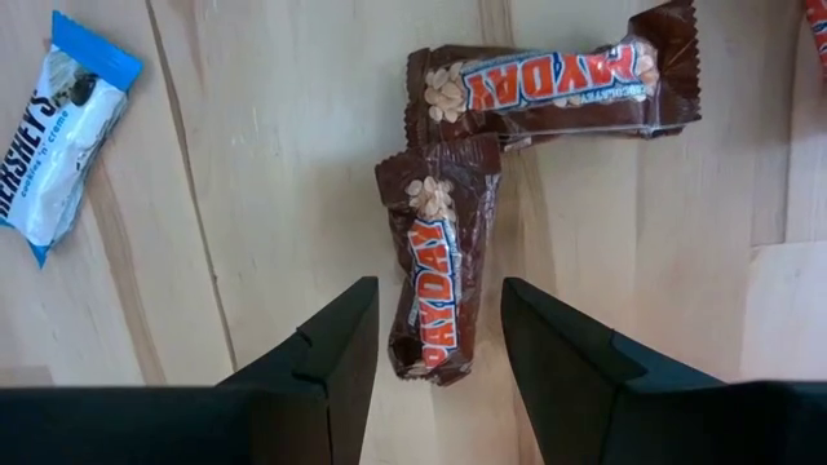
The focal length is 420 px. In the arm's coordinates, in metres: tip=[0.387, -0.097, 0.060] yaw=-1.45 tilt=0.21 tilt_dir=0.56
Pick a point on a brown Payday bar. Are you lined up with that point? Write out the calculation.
Brown Payday bar: pixel (439, 264)
Where the gripper would land: (452, 272)
Error right in the image: about -0.005 m
Error up in the image: about 0.003 m
Image right, in the arm's axes = (cos(yaw), sin(yaw)) = (cos(-1.45), sin(-1.45)) = (0.121, -0.993)
Image up, in the arm's axes = (-sin(yaw), cos(yaw)) = (0.993, 0.121)
Move = error right * image right + error up * image up = -0.005 * (0.121, -0.993) + 0.003 * (0.993, 0.121) = (0.002, 0.005) m
Goal = tip + move = (0.387, -0.097) + (0.002, 0.005) = (0.389, -0.092) m
Distance to move = sqrt(0.002^2 + 0.005^2) = 0.005 m
Lined up (within 0.02 m)? 0.005 < 0.02, so yes
